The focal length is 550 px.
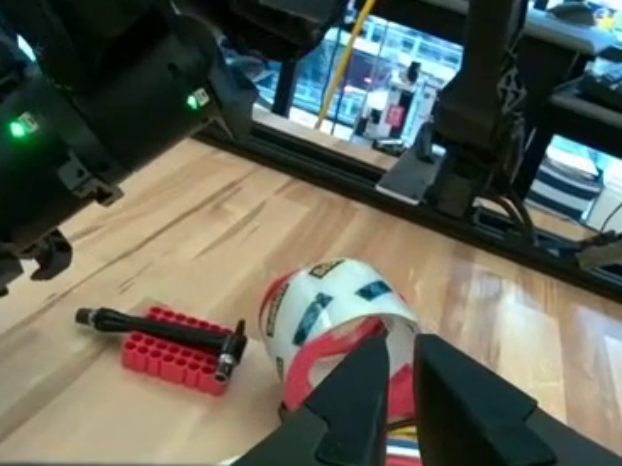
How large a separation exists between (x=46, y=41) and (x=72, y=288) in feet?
0.747

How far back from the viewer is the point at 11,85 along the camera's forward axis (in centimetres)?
21.1

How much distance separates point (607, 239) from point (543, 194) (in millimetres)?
2795

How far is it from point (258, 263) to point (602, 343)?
1.042 feet

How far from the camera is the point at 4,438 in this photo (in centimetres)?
27.0

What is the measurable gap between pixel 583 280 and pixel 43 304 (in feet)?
1.633

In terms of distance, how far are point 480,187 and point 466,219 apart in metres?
0.041

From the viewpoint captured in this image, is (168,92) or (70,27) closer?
(70,27)

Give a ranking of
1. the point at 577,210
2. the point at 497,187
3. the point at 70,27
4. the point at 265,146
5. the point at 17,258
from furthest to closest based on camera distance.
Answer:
the point at 577,210
the point at 265,146
the point at 497,187
the point at 17,258
the point at 70,27

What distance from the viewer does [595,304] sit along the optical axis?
0.538 metres

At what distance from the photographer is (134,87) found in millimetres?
208

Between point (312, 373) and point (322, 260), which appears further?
point (322, 260)

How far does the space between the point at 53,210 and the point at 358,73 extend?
3418 mm

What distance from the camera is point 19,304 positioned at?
35.3cm

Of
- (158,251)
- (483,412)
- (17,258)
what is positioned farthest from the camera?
(158,251)

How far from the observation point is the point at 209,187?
559 mm

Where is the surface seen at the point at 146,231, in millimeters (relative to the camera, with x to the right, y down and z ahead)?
(-136, -1, 463)

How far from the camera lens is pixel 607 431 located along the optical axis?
1.228 feet

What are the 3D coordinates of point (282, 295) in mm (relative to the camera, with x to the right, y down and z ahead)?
(-15, 34, 296)

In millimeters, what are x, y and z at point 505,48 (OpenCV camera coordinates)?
(168, -159, 473)

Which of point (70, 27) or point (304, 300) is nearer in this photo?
point (70, 27)

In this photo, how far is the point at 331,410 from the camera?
0.069 m

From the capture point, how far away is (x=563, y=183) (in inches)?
119.51
